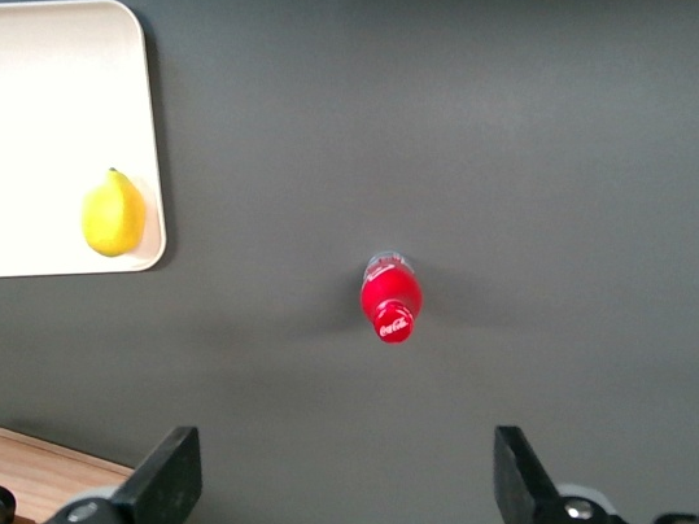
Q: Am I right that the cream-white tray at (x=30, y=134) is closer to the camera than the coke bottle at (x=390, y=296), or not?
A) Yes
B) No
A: B) No
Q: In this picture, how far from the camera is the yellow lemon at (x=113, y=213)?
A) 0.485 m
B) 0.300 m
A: A) 0.485 m
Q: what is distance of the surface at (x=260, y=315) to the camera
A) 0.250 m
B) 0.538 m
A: B) 0.538 m
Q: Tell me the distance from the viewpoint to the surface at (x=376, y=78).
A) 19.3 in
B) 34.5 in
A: A) 19.3 in
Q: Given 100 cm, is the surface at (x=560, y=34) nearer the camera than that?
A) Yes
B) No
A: A) Yes
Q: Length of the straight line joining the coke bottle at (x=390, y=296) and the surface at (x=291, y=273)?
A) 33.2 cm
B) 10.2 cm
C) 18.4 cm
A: C) 18.4 cm
